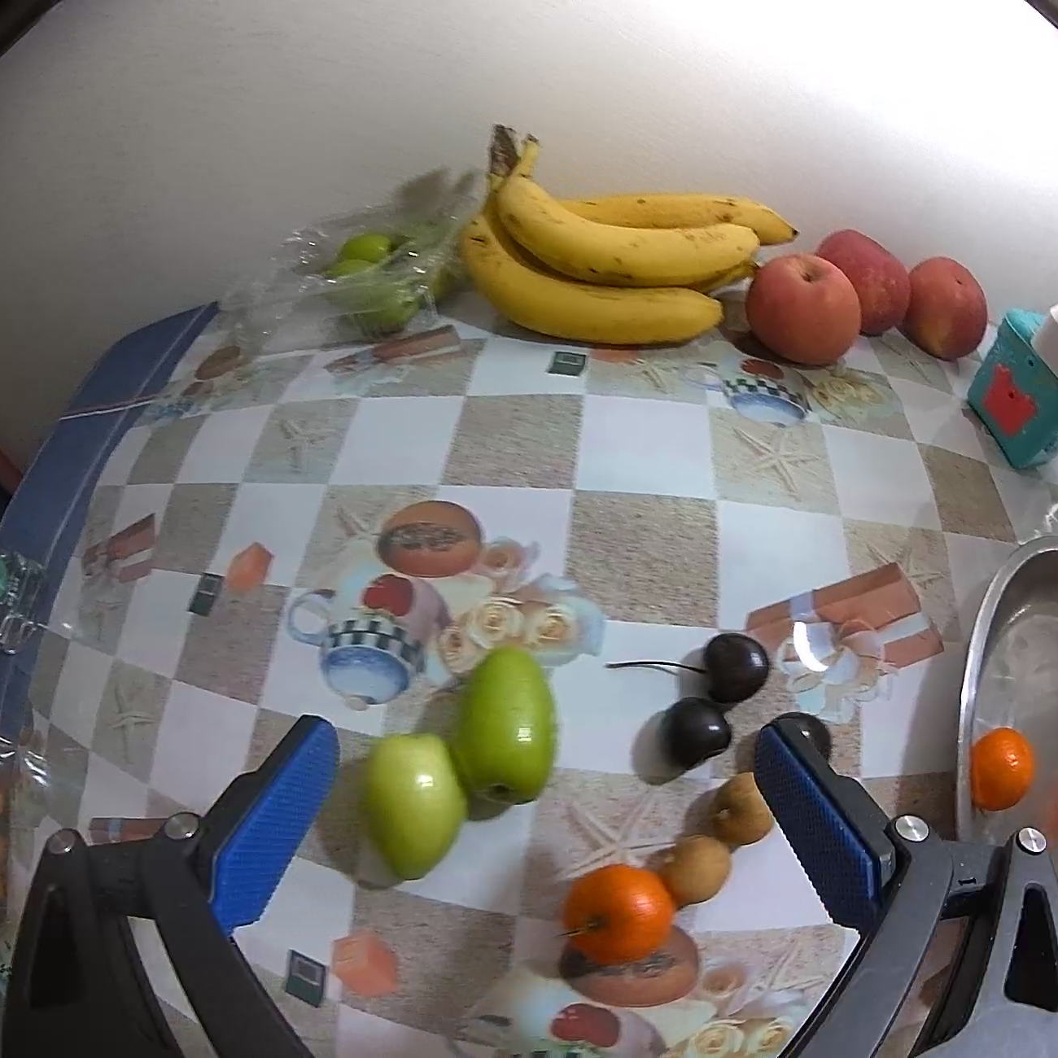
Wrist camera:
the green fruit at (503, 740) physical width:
3 cm
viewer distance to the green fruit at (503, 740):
16 cm
